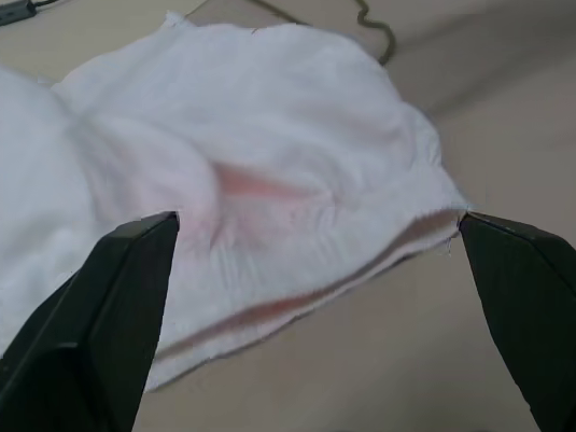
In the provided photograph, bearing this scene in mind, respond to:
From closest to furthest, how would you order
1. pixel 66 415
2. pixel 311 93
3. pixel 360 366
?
1. pixel 66 415
2. pixel 360 366
3. pixel 311 93

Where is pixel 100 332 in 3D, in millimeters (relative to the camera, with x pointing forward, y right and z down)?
(62, -27, 17)

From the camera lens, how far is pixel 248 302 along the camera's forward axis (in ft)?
0.660

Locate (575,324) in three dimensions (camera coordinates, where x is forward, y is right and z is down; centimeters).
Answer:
(6.8, 4.5, 1.7)

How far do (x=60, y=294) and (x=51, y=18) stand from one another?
0.546 meters

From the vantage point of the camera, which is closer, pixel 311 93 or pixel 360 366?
pixel 360 366

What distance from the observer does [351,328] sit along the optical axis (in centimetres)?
18.9

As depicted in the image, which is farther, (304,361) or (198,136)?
(198,136)

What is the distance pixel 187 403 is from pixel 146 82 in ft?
0.771

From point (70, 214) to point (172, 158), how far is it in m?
0.063

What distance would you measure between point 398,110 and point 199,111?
0.131m

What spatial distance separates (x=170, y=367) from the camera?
0.189 metres

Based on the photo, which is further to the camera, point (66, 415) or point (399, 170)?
point (399, 170)

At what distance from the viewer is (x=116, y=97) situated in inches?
12.17

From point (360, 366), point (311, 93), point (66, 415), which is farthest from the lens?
point (311, 93)

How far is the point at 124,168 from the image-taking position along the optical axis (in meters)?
0.232

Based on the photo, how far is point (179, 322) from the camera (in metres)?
0.198

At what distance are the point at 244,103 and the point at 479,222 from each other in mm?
210

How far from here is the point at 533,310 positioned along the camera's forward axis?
0.256ft

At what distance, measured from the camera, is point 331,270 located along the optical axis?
0.206 meters

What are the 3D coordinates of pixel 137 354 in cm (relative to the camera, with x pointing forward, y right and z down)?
(7.6, -2.7, 2.5)

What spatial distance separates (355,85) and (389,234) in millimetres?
105

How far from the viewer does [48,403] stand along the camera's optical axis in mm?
59
